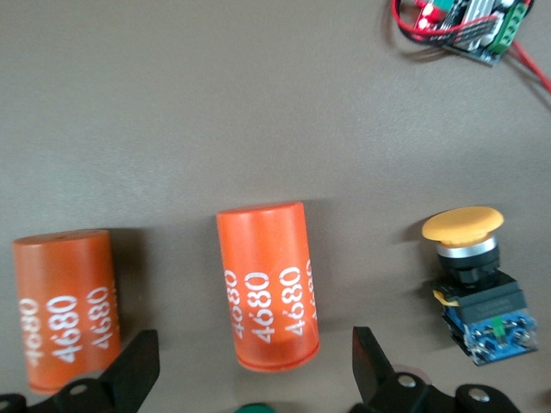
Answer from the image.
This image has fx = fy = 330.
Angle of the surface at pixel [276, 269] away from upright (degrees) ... 70
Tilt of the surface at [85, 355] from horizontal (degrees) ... 42
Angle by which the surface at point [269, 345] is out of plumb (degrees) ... 82
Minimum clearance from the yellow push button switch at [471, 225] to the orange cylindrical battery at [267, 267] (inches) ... 2.5
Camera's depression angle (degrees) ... 84
